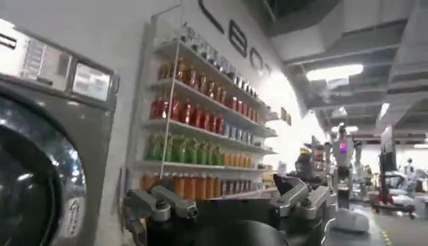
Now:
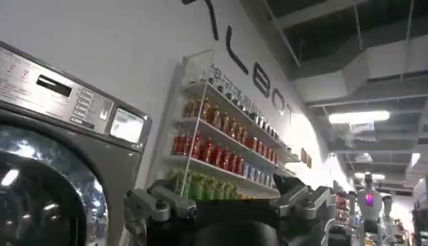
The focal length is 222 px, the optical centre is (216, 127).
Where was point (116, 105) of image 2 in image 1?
[76, 60]
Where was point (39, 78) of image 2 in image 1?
out of view
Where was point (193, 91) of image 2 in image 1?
[166, 52]
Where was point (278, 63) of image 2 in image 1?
[254, 19]
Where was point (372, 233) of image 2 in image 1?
[345, 178]
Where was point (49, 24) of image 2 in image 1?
out of view
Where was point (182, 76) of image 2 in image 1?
[153, 37]
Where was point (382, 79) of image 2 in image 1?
[357, 32]
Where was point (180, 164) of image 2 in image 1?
[159, 128]
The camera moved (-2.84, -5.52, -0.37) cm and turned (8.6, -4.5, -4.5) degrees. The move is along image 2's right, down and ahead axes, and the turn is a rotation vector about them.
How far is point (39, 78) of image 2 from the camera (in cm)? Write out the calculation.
Match in image 1: out of view, so can't triangulate
Depth ≈ 51.3 cm
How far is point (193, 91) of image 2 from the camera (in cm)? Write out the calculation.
Match in image 1: (166, 52)
Lens distortion: small
Corrected for the turn = (166, 52) rotated by (-8.6, 4.5, 4.5) degrees = (190, 86)
Parallax in y = 86 - 91 = -5 px, too small to triangulate
Depth ≈ 201.0 cm
